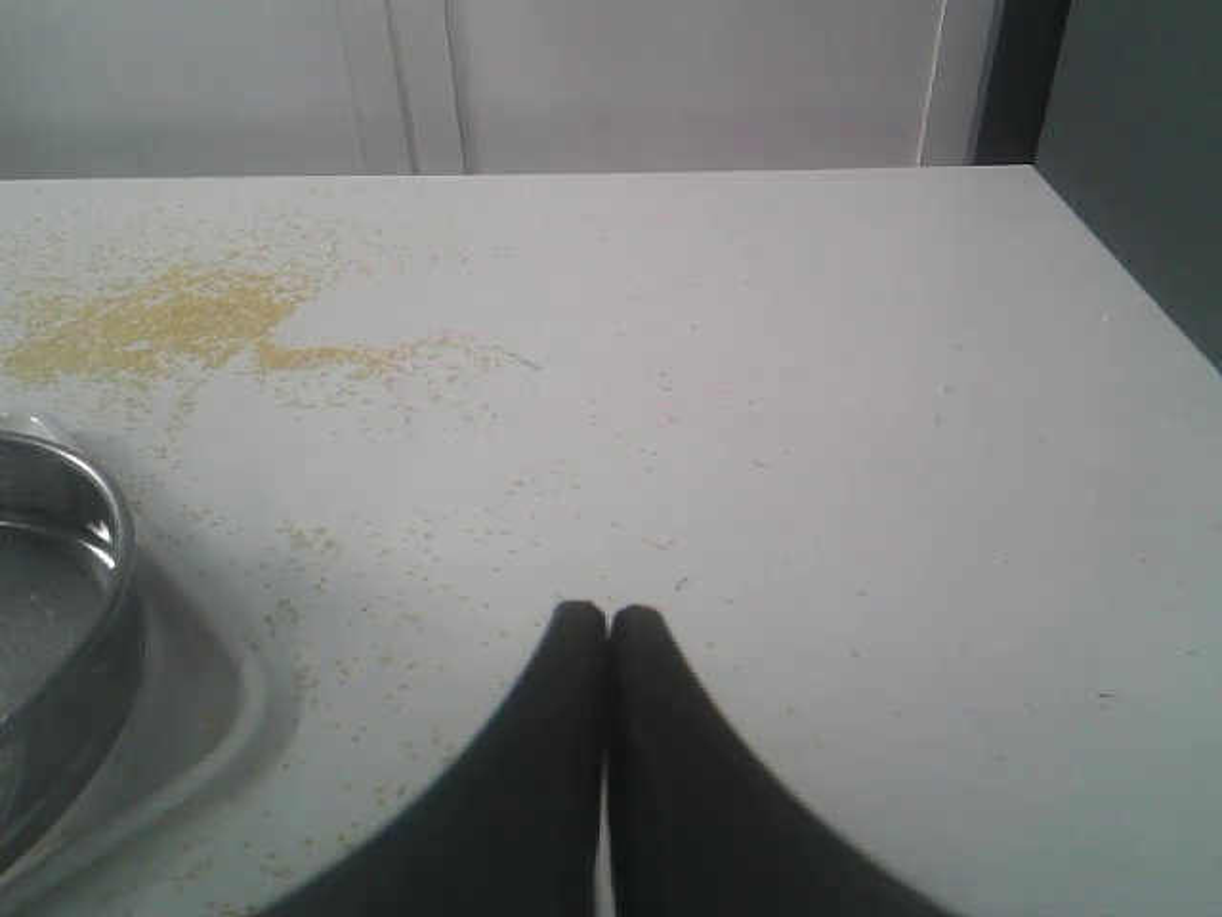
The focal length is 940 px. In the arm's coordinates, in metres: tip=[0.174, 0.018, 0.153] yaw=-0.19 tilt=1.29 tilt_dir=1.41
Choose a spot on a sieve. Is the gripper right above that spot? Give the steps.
Sieve: at (58, 575)
Where the gripper would land: below the image
Gap right in the image ≈ -0.221 m
Gap up in the image ≈ 0.176 m
Image right, in the arm's axes = (cos(yaw), sin(yaw)) = (cos(-0.19), sin(-0.19)) = (0.982, -0.189)
Image up, in the arm's axes = (-sin(yaw), cos(yaw)) = (0.189, 0.982)
Move = gap right * image right + gap up * image up = -0.221 * (0.982, -0.189) + 0.176 * (0.189, 0.982) = (-0.184, 0.215) m
New position = tip + move = (0.174, 0.018) + (-0.184, 0.215) = (-0.010, 0.233) m
Distance to move = sqrt((-0.184)^2 + 0.215^2) = 0.283 m
Lined up (within 0.02 m)? 0.283 >= 0.02, so no
